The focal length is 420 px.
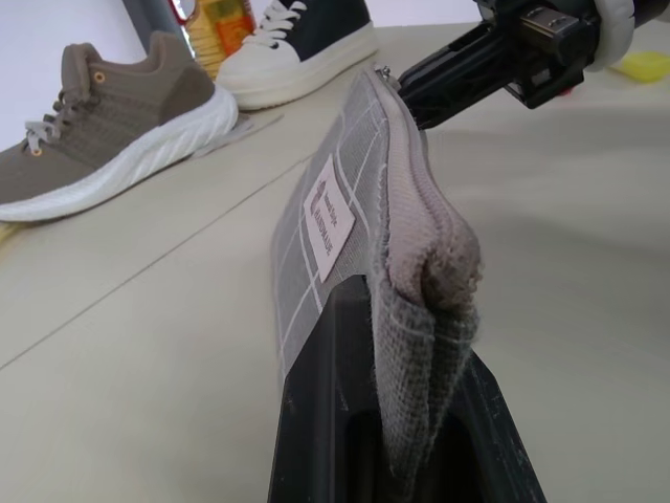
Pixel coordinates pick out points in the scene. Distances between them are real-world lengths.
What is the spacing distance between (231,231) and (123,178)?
0.162 metres

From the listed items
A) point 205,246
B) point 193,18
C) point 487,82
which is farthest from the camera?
point 193,18

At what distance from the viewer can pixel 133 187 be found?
15.56 inches

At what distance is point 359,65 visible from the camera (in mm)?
559

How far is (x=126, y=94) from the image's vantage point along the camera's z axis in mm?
365

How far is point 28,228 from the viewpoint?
0.371 m

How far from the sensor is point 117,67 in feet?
1.203

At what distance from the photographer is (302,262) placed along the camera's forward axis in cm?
15.5

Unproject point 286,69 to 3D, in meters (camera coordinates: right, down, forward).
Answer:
(-0.057, -0.214, 0.478)

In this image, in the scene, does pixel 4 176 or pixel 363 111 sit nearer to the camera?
pixel 363 111

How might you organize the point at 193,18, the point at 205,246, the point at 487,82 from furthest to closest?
the point at 193,18, the point at 205,246, the point at 487,82

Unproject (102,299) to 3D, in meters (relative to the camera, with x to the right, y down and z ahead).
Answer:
(-0.147, 0.029, 0.259)

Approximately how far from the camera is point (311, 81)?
1.642 ft

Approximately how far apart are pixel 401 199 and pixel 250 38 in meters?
0.501

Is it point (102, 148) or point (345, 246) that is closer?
point (345, 246)

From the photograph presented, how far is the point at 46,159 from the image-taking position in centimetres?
35.4

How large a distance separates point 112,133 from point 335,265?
1.100 feet

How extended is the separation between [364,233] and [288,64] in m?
0.430

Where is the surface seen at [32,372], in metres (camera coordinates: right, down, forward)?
(-0.162, 0.064, 0.219)

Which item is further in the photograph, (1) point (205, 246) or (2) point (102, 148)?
(2) point (102, 148)

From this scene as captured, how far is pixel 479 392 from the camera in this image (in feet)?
0.203

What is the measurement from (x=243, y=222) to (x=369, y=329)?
0.792 ft

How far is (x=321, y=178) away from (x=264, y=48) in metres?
0.395
